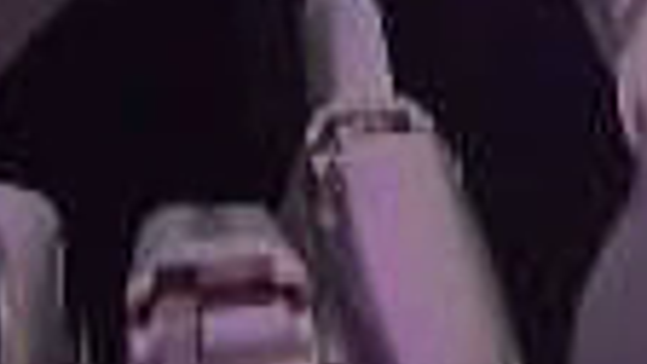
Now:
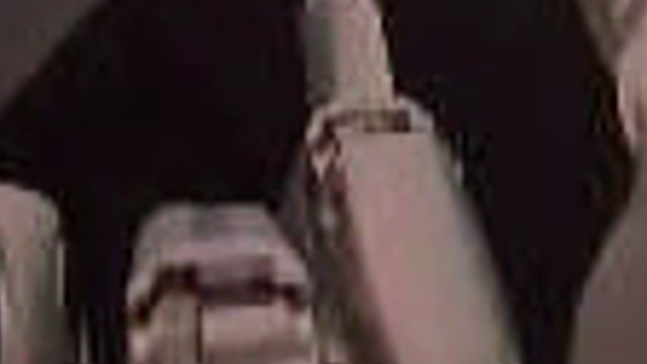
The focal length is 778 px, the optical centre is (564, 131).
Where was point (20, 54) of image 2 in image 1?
[1, 40]
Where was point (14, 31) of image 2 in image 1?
out of view
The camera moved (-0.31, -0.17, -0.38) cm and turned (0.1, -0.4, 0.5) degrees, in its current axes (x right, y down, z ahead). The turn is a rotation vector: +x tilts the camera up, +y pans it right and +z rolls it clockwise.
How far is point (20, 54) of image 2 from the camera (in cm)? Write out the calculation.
In image 1: (1, 40)
Lens distortion: too large to triangulate
Depth by eye ≈ 23.5 cm
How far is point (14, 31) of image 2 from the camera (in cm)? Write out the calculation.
In image 1: out of view, so can't triangulate
Depth by eye ≈ 22.5 cm
